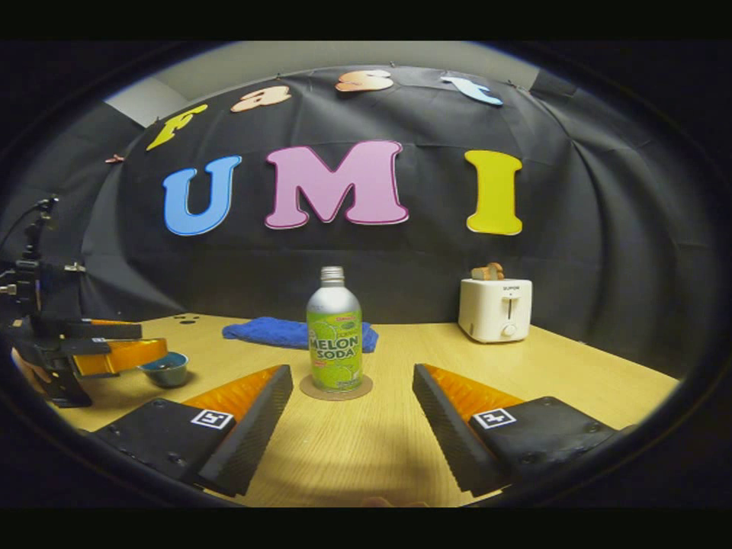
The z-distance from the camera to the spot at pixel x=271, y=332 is 0.497 metres.
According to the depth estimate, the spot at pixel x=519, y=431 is 0.055 metres from the camera.
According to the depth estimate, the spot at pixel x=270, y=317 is 0.648 metres from the camera.
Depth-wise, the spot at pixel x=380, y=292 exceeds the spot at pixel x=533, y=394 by 0.426 metres.
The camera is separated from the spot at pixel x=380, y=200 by 0.612 metres.
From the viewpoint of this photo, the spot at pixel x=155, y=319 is 0.573 metres away.
